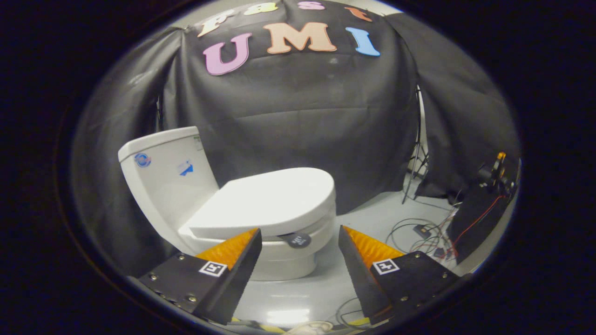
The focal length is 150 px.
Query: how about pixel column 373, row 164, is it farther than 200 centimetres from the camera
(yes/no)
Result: no
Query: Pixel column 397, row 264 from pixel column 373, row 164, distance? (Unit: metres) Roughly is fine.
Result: I'd say 0.82 metres.
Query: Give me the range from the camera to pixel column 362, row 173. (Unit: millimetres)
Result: Roughly 820 millimetres from the viewpoint.
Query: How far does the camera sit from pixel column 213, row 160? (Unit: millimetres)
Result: I'd say 782 millimetres.
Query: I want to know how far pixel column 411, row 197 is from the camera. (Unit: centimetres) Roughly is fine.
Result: Roughly 91 centimetres from the viewpoint.
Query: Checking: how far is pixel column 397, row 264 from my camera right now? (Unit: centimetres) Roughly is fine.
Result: Looks like 6 centimetres.
